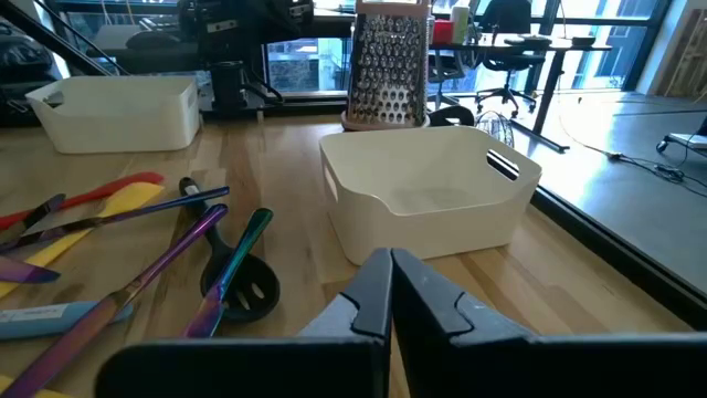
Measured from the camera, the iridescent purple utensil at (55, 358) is 21.8 centimetres away.
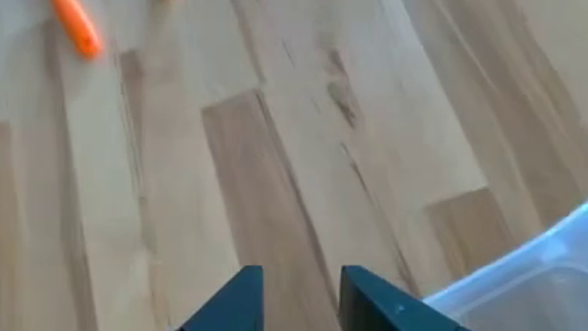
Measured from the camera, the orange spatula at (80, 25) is 33.4 centimetres away.
